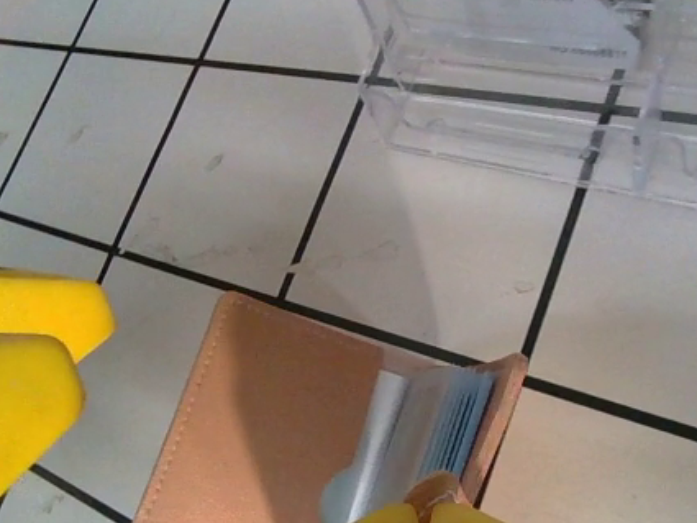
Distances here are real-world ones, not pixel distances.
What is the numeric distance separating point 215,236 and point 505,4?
15.0cm

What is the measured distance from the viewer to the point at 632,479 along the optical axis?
0.576 feet

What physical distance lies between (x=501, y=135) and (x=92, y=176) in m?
0.21

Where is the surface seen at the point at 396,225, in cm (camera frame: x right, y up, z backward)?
(1.8, 1.3, -24.4)

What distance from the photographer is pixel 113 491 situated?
26.0cm

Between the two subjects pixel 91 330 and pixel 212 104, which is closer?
pixel 91 330

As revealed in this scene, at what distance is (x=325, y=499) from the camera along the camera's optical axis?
19.6 cm

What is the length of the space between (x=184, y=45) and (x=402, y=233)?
170mm

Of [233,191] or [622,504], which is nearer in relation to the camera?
[622,504]

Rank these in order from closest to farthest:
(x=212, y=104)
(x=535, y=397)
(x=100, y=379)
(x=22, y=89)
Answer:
(x=535, y=397) → (x=100, y=379) → (x=212, y=104) → (x=22, y=89)

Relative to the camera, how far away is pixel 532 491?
18.8 cm

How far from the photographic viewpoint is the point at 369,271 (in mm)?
242

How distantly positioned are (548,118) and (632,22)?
0.05 meters

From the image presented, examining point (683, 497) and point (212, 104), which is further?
point (212, 104)

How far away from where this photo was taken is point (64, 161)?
349 mm

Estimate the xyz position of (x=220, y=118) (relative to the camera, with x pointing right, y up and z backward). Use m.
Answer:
(-0.058, 0.065, -0.308)

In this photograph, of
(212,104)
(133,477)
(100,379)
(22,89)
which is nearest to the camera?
(133,477)

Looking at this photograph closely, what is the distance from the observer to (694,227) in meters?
0.19

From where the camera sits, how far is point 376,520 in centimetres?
8.3

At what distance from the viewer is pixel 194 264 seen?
28.3cm

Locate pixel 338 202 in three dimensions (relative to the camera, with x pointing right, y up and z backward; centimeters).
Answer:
(-0.3, 2.3, -26.0)

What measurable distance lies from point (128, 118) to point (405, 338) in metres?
0.20

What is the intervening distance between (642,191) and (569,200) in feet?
0.08
